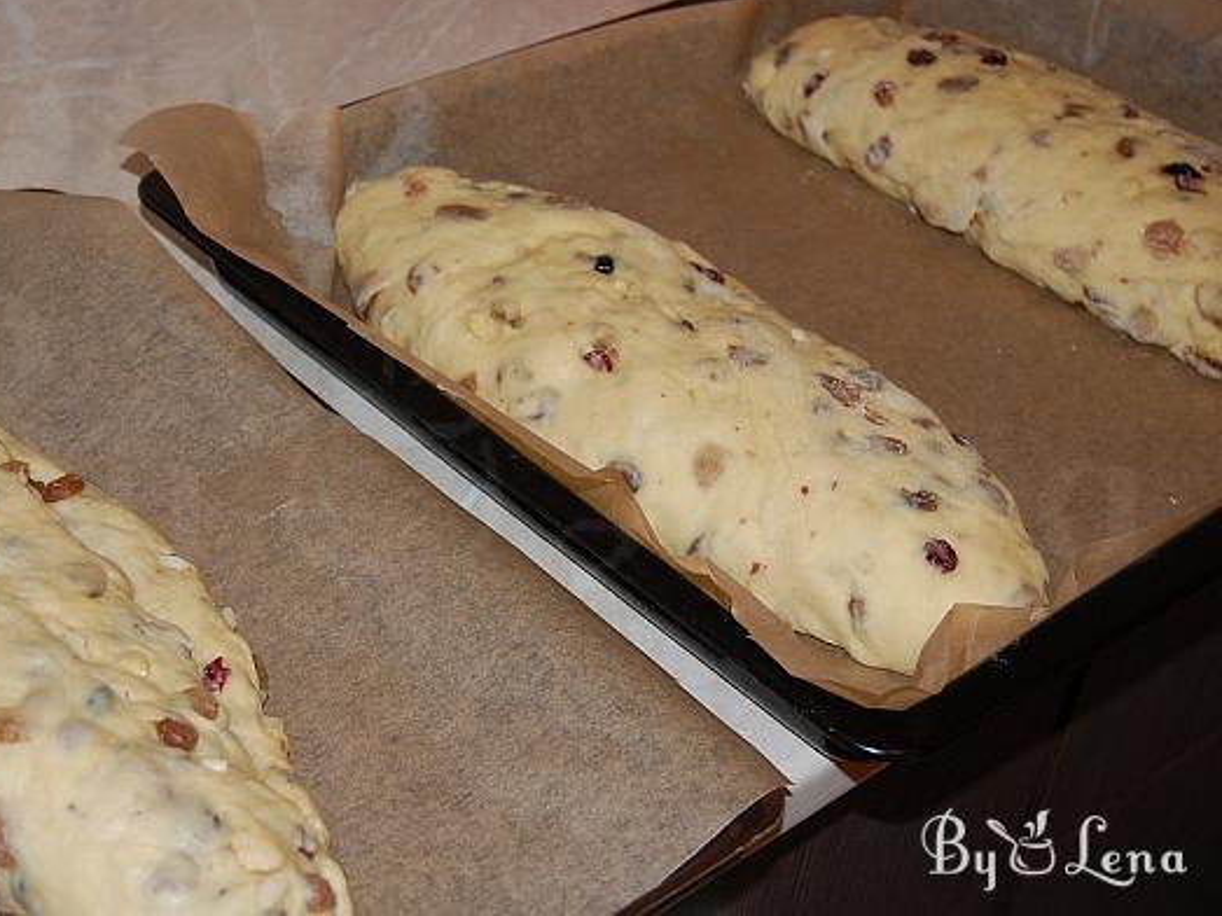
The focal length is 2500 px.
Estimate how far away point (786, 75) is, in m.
1.01
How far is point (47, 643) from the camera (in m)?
0.69
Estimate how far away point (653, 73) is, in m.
1.01
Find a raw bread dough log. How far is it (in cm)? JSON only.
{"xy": [695, 407], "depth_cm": 81.2}
